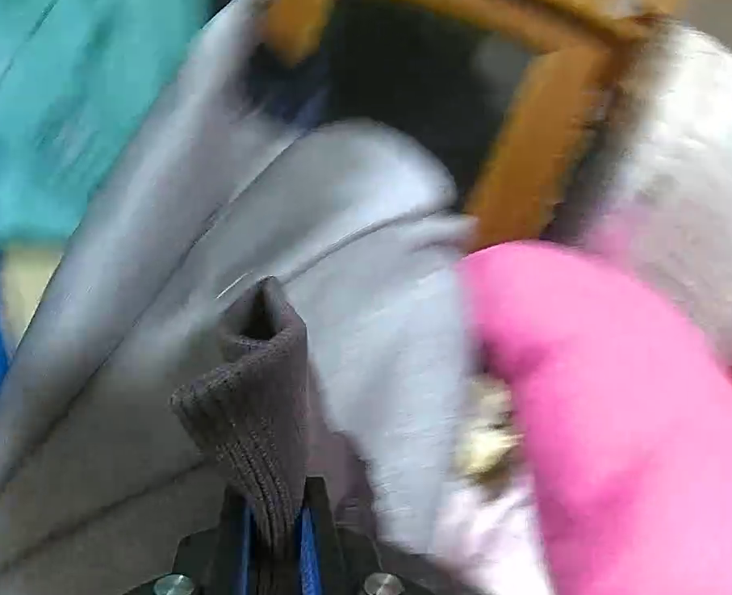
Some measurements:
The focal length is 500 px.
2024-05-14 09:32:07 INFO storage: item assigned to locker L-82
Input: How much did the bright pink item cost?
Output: I can't tell its price from what I see.
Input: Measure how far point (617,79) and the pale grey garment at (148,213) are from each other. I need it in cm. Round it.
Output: 63 cm
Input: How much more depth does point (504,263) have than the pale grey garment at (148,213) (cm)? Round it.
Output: 14 cm
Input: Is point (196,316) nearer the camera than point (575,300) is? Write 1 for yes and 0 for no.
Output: 1
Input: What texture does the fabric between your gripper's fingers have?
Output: It has a ribbed knit texture with fine parallel ridges.
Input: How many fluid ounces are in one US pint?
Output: 16 fluid ounces
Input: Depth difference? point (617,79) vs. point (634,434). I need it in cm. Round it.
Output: 30 cm
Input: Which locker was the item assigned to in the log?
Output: The item was assigned to locker L-82.
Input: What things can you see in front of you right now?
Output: I can see a ribbed piece of knit fabric in my gripper, grey fabric, teal fabric, a plump bright pink item and a wooden frame.
